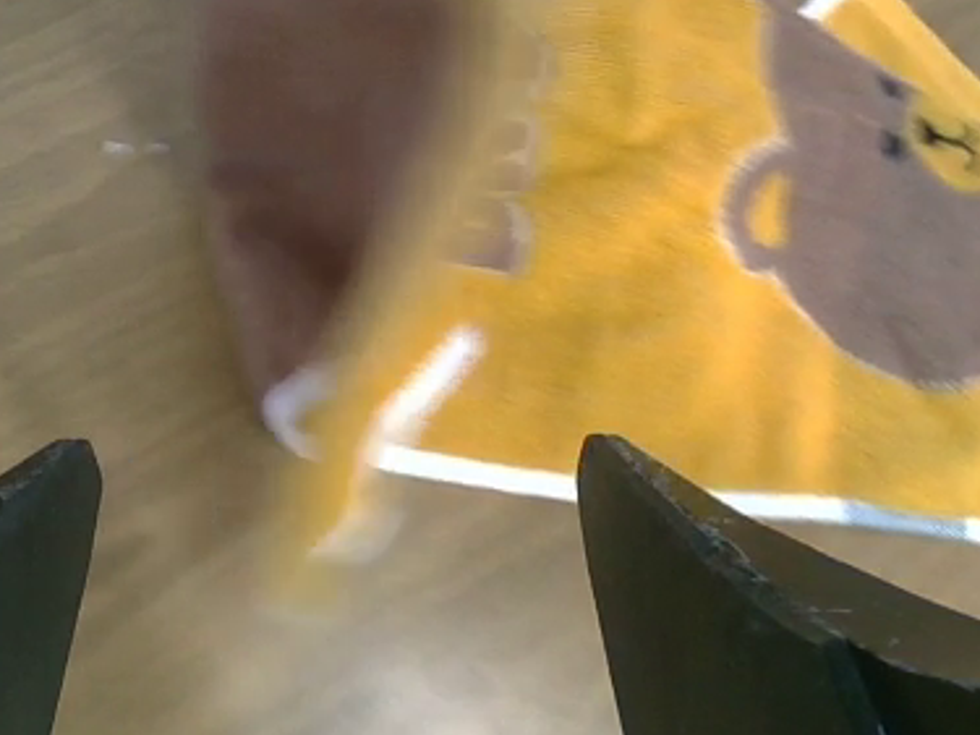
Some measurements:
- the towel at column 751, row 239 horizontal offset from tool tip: 11.9 centimetres to the right.
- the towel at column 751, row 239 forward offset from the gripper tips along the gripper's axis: 12.1 centimetres.
